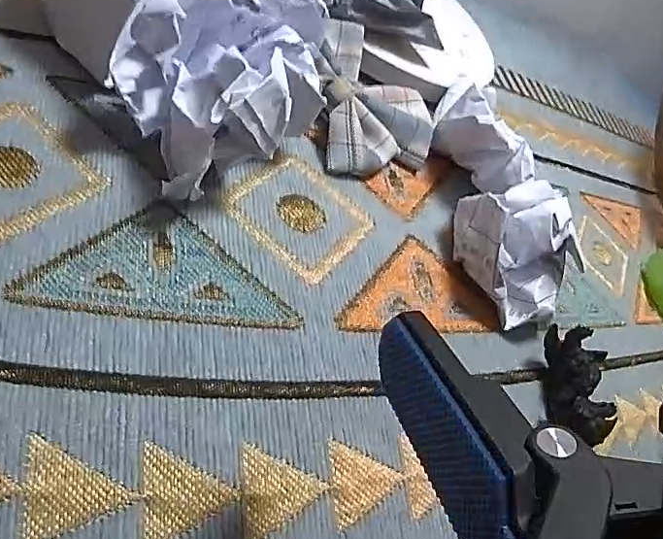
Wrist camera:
In the comparison between the point at <464, 430> and the point at <226, 33>, the closer to the camera is the point at <464, 430>.
The point at <516, 162> lies at roughly 10 inches from the camera.
In camera coordinates, the point at <101, 40> has a depth of 7 inches.
The distance from the camera to the point at <650, 96> exceeds that to the point at <191, 514> by 18 inches.
The camera is separated from the point at <66, 271> by 6 inches.
